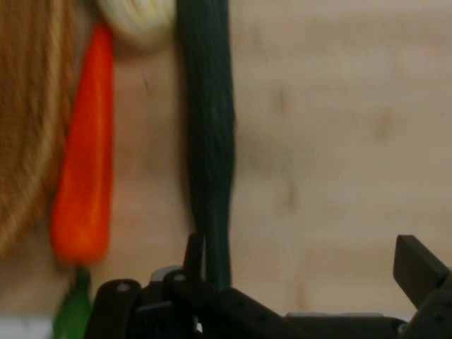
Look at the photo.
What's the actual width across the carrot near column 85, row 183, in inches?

1.4 inches

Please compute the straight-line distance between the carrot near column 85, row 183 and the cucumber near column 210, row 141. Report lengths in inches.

3.9 inches

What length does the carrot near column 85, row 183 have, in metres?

0.183 metres

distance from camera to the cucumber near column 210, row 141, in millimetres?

321 millimetres

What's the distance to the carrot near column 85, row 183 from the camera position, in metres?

0.323 metres

